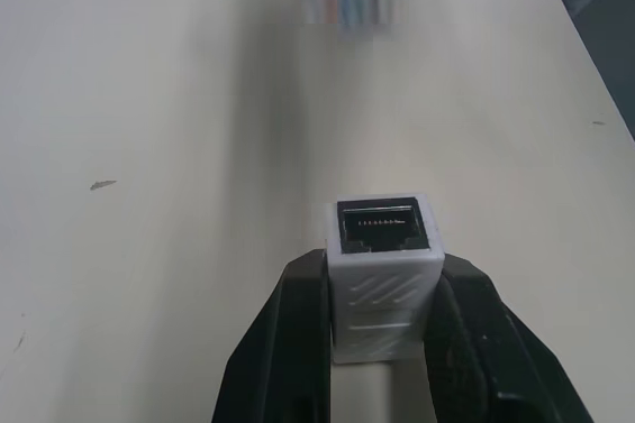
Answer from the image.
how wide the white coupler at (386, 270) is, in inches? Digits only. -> 0.8
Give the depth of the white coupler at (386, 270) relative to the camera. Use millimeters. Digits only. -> 78
